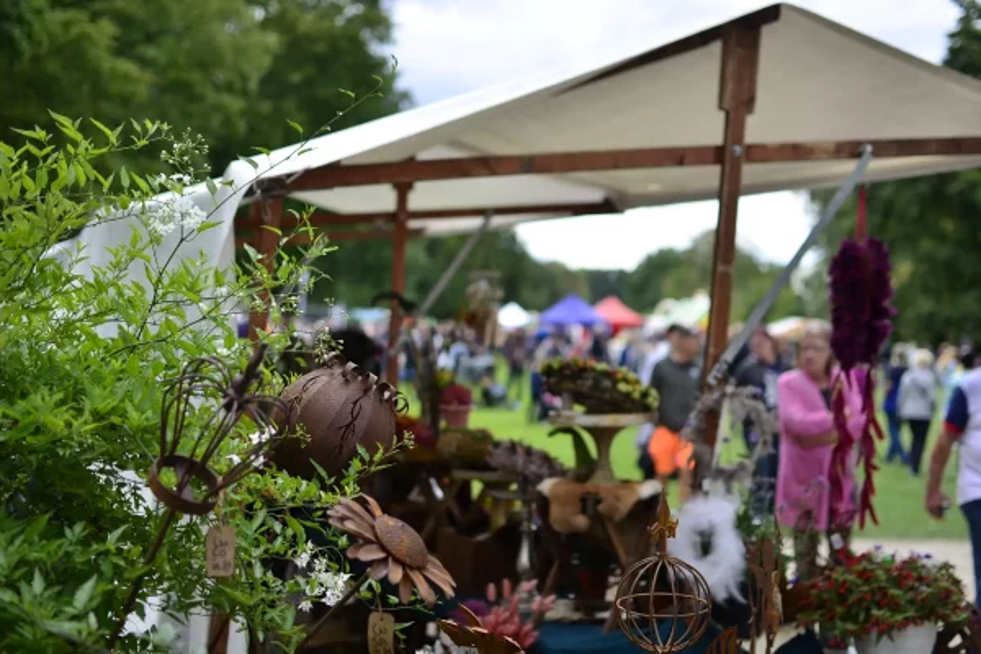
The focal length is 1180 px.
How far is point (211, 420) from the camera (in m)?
1.982
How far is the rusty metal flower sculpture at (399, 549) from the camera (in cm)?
231.6
